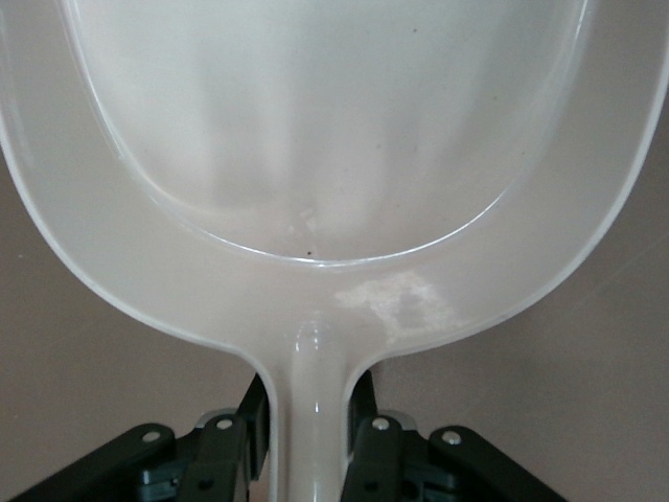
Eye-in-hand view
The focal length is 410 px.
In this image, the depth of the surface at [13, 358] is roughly 0.24 m.
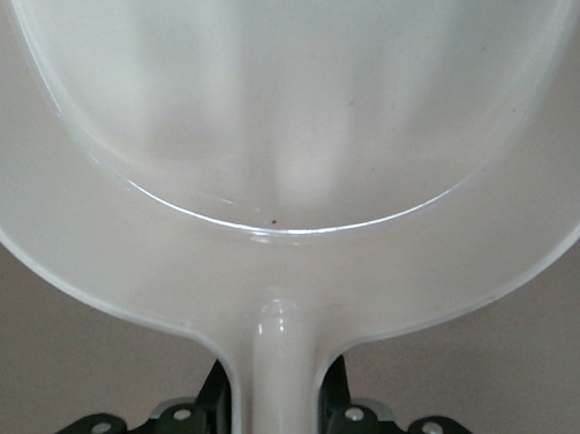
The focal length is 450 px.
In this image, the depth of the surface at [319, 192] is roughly 0.18 m.
